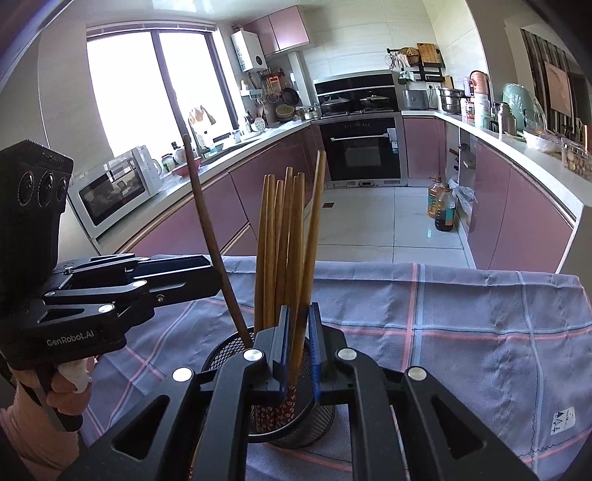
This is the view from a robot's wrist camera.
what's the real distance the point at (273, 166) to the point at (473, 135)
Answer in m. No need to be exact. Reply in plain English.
The straight-line distance between the point at (273, 166) and the point at (473, 135) is 1.3 m.
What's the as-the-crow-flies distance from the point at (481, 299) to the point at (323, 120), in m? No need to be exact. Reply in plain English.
Straight-line distance, the point at (481, 299) to the point at (323, 120): 2.2 m.
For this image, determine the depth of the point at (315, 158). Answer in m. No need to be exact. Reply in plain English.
From the viewpoint of this photo, the point at (315, 158) is 2.2 m away.
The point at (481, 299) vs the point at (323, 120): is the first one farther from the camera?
No.
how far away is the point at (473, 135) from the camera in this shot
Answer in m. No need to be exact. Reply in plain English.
The range from the camera to the point at (473, 135) is 0.9 m.
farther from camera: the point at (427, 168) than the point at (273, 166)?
Yes.
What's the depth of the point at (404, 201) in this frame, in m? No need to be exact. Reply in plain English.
The point at (404, 201) lies at roughly 1.9 m from the camera.
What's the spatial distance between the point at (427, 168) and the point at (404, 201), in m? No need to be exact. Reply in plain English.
In the real scene, the point at (427, 168) and the point at (404, 201) are separated by 0.5 m, point to point.
